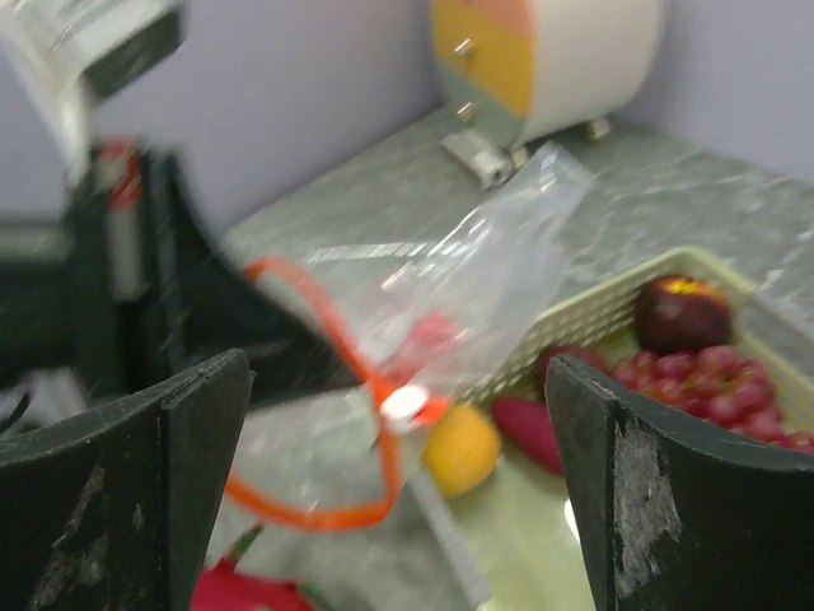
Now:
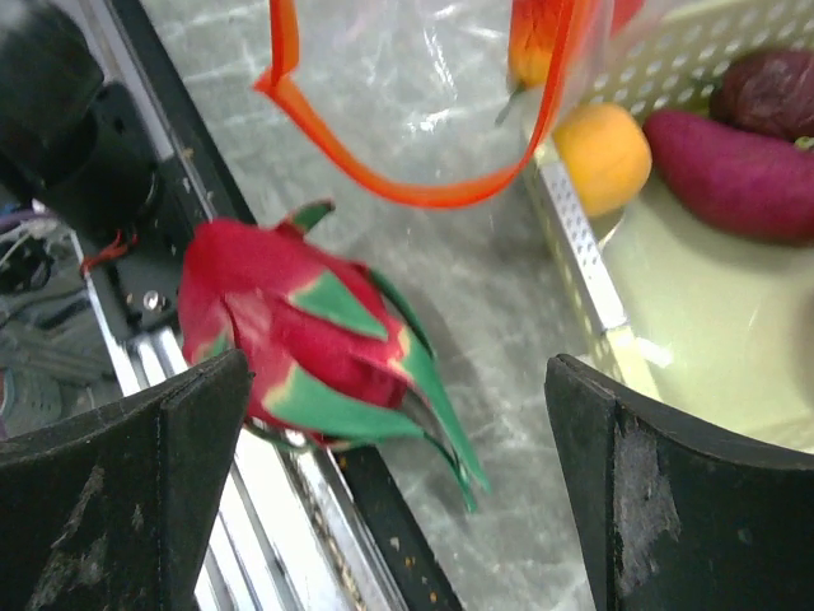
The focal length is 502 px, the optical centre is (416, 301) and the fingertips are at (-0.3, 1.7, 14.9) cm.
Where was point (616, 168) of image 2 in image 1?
[471, 455]
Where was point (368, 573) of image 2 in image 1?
out of view
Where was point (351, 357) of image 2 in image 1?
out of view
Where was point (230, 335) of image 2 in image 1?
out of view
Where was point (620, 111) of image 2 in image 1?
[466, 409]
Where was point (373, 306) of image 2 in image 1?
out of view
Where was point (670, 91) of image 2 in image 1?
[503, 379]
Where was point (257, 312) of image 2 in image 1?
out of view
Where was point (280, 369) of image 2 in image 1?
out of view
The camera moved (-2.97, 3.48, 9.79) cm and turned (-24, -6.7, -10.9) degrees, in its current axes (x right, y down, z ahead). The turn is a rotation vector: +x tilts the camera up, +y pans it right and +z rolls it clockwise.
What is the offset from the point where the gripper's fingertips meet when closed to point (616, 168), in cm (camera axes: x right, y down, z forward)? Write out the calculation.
Match in image 1: (471, 455)
Lens distortion: small
With the camera's turn undone = (471, 455) rotated by (24, 6.7, 10.9) degrees = (519, 255)
Disparity in x = 519 - 616 = -97 px
Pixels from centre = 519 - 416 = 103 px
Depth = (focal length * move right - pixels from centre * move ahead) / disparity = (502 * (-2.97) - 103 * 9.79) / (-97) = (-1490.94 - 1008.37) / (-97) = -2499.31 / (-97) = 25.8 cm
Right of the camera = (x - centre x) * depth / focal length = (616 - 416) * 25.8 / 502 = 10.3 cm
Down from the camera = (y - centre y) * depth / focal length = (168 - 301) * 25.8 / 502 = -6.8 cm
From the fingertips = (right, down, depth) - fingertips = (10.3, -6.8, 25.8) - (-0.3, 1.7, 14.9) = (10.6, -8.5, 10.9) cm
Between the fingers? no
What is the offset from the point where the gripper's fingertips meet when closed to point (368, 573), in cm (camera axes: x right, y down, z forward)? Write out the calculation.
Match in image 1: out of view, so can't triangulate
Depth by eye ≈ 25.5 cm
Right of the camera = (x - centre x) * depth / focal length = (368 - 416) * 25.5 / 502 = -2.4 cm
Down from the camera = (y - centre y) * depth / focal length = (573 - 301) * 25.5 / 502 = 13.8 cm
From the fingertips = (right, down, depth) - fingertips = (-2.4, 13.8, 25.5) - (-0.3, 1.7, 14.9) = (-2.1, 12.1, 10.6) cm
Between the fingers? no
